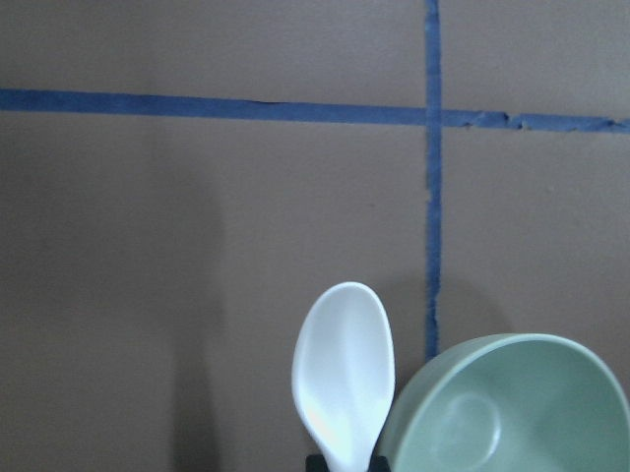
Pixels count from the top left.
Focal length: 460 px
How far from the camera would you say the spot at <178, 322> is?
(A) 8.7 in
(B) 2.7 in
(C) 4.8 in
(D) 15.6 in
A
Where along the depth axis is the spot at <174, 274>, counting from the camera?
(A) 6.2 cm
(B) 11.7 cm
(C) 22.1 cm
C
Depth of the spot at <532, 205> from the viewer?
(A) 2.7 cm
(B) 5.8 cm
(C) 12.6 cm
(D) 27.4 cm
D
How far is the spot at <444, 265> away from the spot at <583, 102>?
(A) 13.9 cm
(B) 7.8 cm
A
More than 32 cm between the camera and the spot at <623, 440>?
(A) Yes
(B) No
B
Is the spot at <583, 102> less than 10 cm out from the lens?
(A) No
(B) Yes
A
